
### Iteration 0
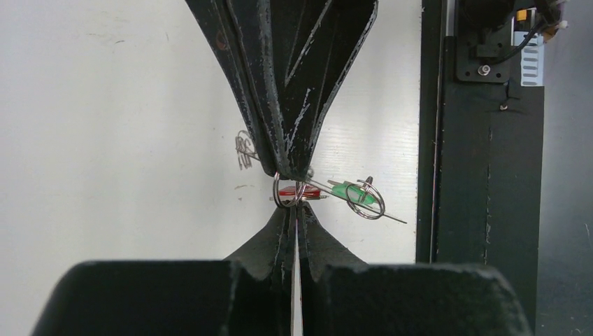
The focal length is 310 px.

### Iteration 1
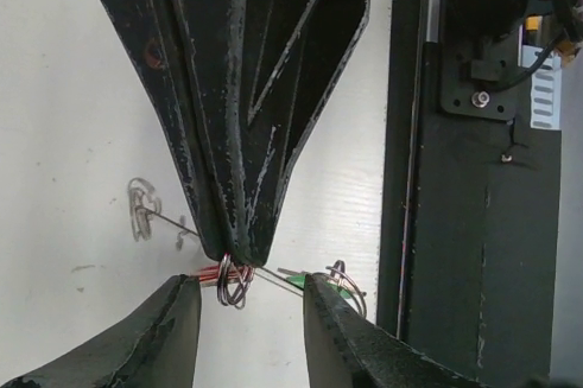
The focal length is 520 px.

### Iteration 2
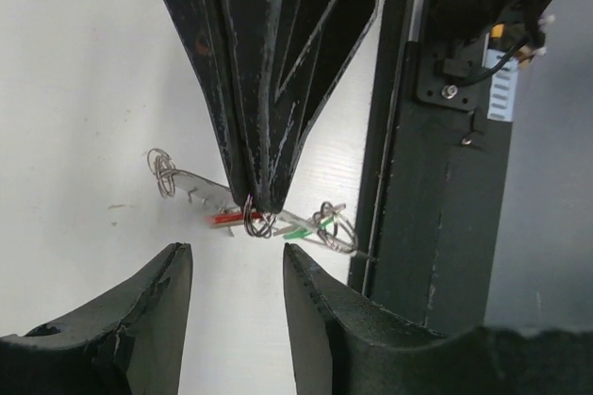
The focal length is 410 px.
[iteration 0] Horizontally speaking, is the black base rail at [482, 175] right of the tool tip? yes
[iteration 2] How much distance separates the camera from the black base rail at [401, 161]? about 41.9 centimeters
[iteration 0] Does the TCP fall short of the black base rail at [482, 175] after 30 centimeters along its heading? no
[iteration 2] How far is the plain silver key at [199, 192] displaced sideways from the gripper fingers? left: 3.8 centimeters
